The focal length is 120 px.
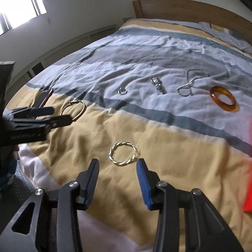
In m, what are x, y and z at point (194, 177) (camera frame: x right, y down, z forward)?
(0.089, 0.064, 0.124)

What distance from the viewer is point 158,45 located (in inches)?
18.44

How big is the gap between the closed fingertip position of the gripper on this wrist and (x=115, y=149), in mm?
46

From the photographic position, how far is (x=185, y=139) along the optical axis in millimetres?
162

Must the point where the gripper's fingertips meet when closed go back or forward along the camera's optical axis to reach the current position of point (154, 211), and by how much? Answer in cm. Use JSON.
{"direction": "back", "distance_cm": 2.7}

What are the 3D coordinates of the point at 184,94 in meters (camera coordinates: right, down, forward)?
(0.124, -0.066, 0.224)

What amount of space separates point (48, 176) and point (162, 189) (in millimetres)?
184

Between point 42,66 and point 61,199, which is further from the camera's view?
point 42,66

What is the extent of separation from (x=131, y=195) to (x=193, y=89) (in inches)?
9.74

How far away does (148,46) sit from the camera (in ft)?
1.542

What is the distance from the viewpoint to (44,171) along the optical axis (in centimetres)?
16.8

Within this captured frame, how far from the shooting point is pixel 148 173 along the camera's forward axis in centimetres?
9.2

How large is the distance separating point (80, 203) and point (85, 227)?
0.300 feet

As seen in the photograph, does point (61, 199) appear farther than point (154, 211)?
No

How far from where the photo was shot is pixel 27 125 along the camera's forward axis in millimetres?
109

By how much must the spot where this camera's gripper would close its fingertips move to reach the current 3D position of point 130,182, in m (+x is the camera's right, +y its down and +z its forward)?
(0.013, 0.025, 0.002)

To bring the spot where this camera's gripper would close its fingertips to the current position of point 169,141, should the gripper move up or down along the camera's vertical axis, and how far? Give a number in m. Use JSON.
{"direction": "up", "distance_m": 0.020}

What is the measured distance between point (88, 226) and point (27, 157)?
197 millimetres

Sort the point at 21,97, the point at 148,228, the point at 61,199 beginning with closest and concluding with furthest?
1. the point at 61,199
2. the point at 148,228
3. the point at 21,97

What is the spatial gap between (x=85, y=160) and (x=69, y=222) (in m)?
0.127

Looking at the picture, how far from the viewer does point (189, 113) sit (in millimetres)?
190

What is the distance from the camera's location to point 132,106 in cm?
22.8

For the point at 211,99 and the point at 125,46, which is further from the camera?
the point at 125,46

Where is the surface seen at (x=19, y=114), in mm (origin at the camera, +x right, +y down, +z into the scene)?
(-189, -23, 150)

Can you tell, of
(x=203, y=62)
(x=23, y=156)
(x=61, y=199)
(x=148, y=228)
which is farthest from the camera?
(x=203, y=62)

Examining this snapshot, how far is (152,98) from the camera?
0.759 ft

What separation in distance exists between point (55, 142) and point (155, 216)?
212 millimetres
